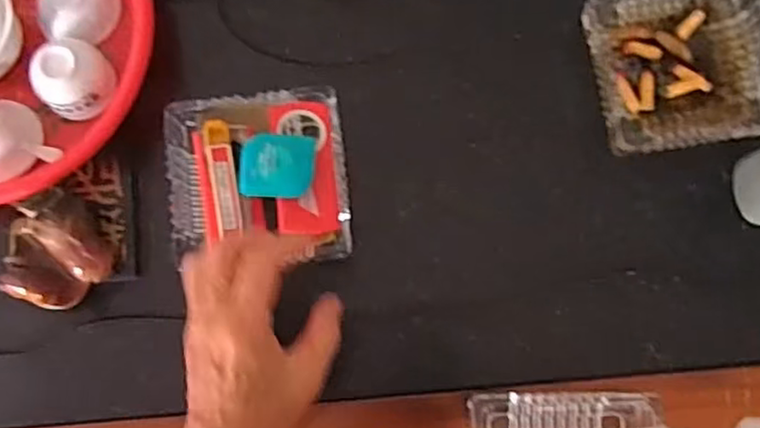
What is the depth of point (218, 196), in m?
0.44
